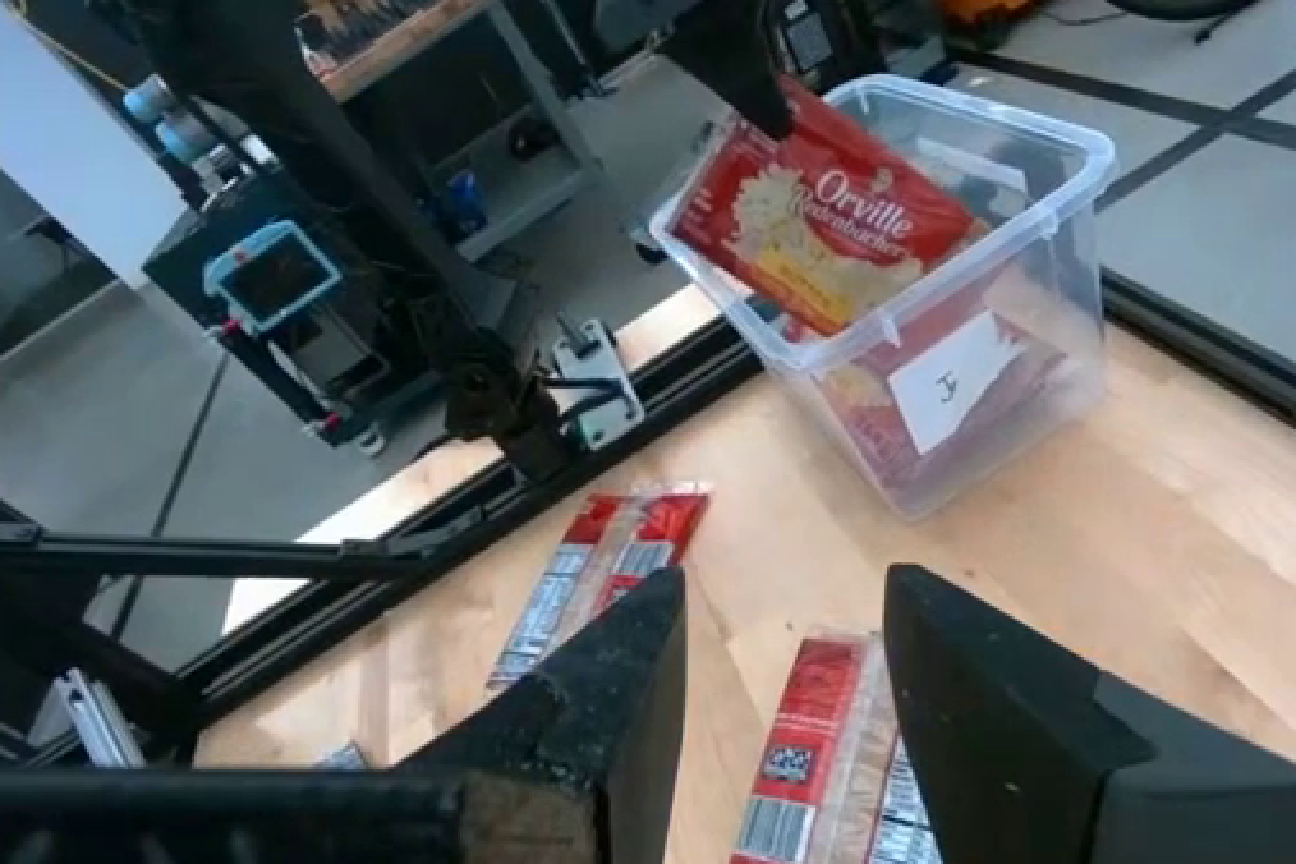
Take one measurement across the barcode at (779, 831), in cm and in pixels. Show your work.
Physical size ≈ 2.9 cm
Edge pixels: (745, 823), (807, 838)
Size in pixels = √((807 - 745)² + (838 - 823)²) = 64 px
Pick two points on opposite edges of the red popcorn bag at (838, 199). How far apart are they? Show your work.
Physical size ≈ 9.4 cm
Edge pixels: (768, 294), (880, 145)
Size in pixels = √((880 - 768)² + (294 - 145)²) = 186 px
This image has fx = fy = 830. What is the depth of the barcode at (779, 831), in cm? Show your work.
Depth = focal length × physical size / size in pixels = 830 × 2.9 / 64 = 37.6 cm
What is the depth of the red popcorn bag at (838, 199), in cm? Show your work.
Depth = focal length × physical size / size in pixels = 830 × 9.4 / 186 = 41.9 cm
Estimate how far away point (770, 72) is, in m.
0.395
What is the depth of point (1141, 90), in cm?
218.9
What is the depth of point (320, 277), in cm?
239.6
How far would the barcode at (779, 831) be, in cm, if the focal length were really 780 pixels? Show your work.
Depth = focal length × physical size / size in pixels = 780 × 2.9 / 64 = 35.3 cm
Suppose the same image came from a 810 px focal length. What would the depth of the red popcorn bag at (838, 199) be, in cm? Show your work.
Depth = focal length × physical size / size in pixels = 810 × 9.4 / 186 = 40.9 cm
